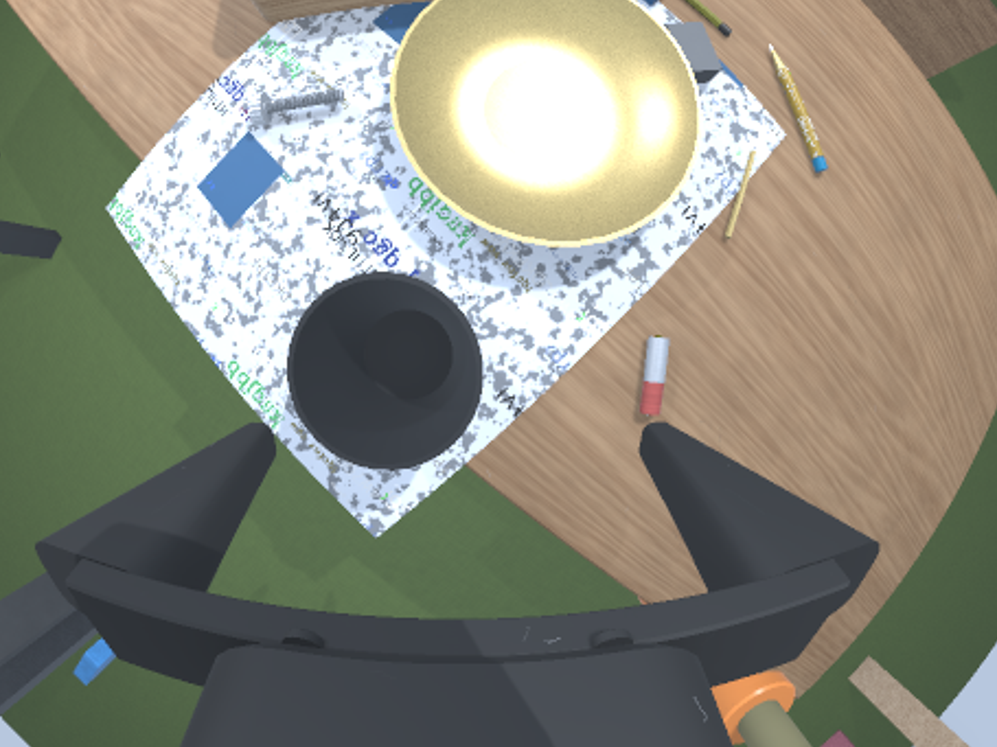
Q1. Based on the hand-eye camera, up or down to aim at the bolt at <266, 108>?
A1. up

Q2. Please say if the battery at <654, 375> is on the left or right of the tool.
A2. right

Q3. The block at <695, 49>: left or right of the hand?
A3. right

